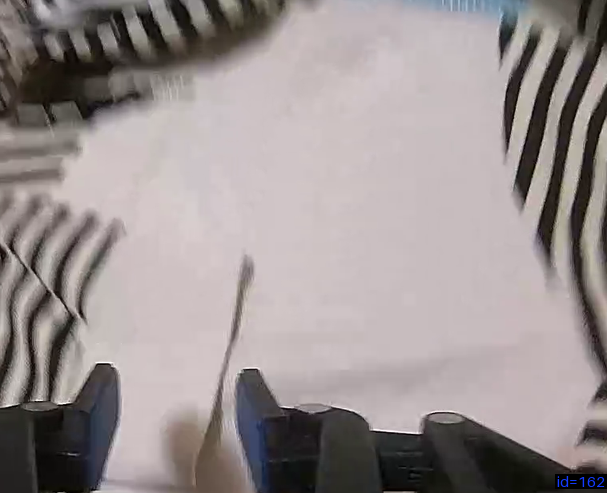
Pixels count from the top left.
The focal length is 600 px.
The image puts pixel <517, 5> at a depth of 30 centimeters.
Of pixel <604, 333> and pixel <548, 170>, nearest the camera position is pixel <604, 333>.
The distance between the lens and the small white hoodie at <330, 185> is 26 centimeters.
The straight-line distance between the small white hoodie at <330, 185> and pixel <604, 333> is 13 centimeters.
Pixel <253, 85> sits 28 centimeters from the camera.
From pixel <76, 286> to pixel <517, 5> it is 27 centimeters.
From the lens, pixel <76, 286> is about 24 centimeters away.
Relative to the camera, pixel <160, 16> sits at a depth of 27 centimeters.
